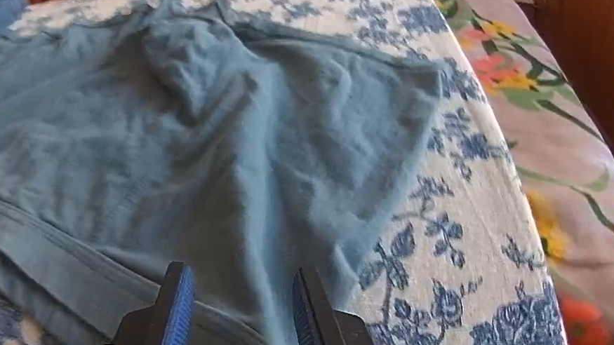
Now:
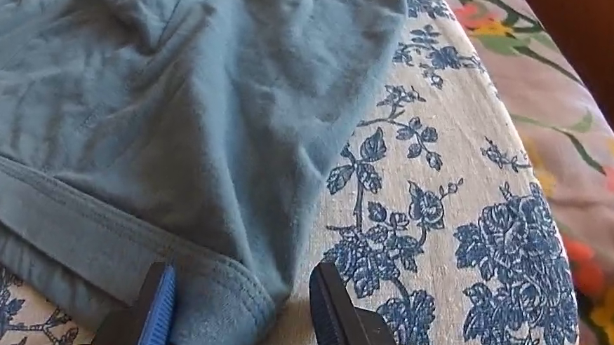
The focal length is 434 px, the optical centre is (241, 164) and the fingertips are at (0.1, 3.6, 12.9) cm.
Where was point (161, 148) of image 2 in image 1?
[206, 231]
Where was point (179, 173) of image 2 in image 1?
[224, 261]
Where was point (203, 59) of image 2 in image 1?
[246, 142]
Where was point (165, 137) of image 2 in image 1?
[210, 219]
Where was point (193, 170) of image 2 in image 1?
[239, 265]
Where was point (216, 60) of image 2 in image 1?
[257, 141]
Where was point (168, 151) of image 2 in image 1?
[213, 235]
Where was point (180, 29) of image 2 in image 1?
[223, 103]
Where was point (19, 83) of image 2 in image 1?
[60, 141]
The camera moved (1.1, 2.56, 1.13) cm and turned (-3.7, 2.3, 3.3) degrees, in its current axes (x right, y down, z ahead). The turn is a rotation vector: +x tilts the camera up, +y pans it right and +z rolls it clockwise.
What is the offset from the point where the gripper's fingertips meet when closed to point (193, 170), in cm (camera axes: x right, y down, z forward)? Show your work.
In image 1: (239, 265)
Lens distortion: small
Without the rotation = (239, 265) rotated by (3.7, -2.3, -3.3) degrees = (227, 236)
Shift in y = 236 - 170 = 66 px
Pixels from centre = 236 - 164 = 72 px
Depth = (focal length × move down - pixels from centre × move ahead) / shift = (434 × 2.56 - 72 × 1.13) / 66 = (1111.04 - 81.36) / 66 = 1029.68 / 66 = 15.6 cm
Right of the camera = (x - centre x) × depth / focal length = (193 - 241) × 15.6 / 434 = -1.7 cm
Down from the camera = (y - centre y) × depth / focal length = (170 - 164) × 15.6 / 434 = 0.2 cm
Offset = (right, down, depth) - fingertips = (-1.7, 0.2, 15.6) - (0.1, 3.6, 12.9) = (-1.8, -3.4, 2.7) cm
Between the fingers? no
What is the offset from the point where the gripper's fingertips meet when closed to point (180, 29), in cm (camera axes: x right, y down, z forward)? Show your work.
In image 1: (223, 103)
Lens distortion: too large to triangulate
Depth by eye ≈ 23.2 cm
Right of the camera ≈ -3.4 cm
Down from the camera ≈ -7.5 cm
Offset = (right, down, depth) - fingertips = (-3.4, -7.5, 23.2) - (0.1, 3.6, 12.9) = (-3.5, -11.1, 10.3) cm
Between the fingers? no
